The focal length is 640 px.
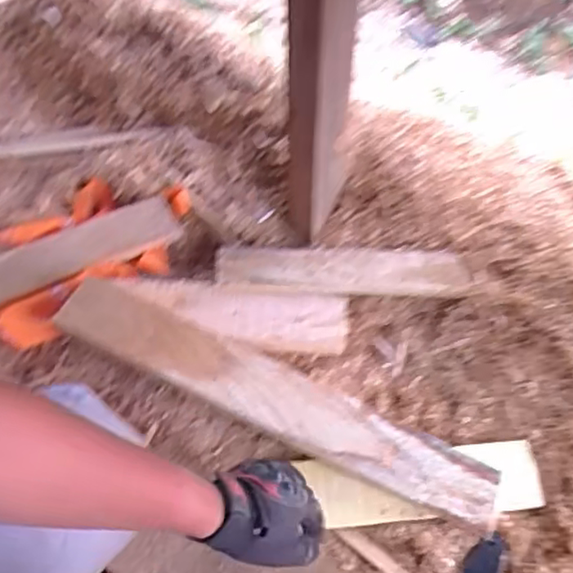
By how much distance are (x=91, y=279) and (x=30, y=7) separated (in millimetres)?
584

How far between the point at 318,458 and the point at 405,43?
76.43 inches

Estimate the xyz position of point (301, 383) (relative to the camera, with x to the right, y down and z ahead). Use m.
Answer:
(0.020, 0.128, 0.843)

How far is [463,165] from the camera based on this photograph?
1.041 metres

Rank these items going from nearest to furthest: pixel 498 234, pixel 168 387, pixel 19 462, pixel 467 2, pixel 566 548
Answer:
pixel 19 462, pixel 566 548, pixel 168 387, pixel 498 234, pixel 467 2

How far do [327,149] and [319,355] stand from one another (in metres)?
0.310

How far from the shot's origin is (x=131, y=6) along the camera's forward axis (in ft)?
4.154

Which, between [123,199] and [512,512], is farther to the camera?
[123,199]

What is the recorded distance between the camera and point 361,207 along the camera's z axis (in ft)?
3.384

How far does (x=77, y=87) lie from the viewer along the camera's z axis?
4.048 ft

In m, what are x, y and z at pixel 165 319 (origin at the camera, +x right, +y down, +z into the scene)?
(-0.167, 0.045, 0.892)

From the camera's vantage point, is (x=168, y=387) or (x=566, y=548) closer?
(x=566, y=548)

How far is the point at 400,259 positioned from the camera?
97.9cm

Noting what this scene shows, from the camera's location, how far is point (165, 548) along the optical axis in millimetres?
700

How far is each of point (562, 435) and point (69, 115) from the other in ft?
3.398

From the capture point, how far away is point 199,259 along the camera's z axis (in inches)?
39.97

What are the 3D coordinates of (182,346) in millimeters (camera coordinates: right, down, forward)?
(-140, 80, 868)

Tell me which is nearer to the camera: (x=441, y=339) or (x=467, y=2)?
(x=441, y=339)

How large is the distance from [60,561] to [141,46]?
93.8cm

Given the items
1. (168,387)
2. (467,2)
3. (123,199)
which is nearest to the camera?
(168,387)

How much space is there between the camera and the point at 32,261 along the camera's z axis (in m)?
1.015

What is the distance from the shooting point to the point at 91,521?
1.659 feet

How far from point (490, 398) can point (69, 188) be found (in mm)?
758
